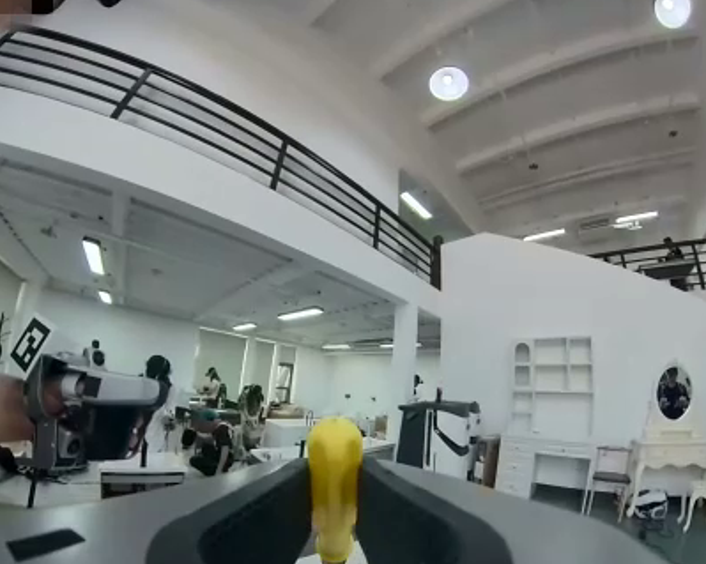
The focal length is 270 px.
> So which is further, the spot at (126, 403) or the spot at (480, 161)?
The spot at (480, 161)
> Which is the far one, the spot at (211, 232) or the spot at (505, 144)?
The spot at (505, 144)
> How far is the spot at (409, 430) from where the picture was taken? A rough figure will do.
Around 2.4 m
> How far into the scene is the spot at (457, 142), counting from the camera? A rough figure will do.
Around 5.4 m
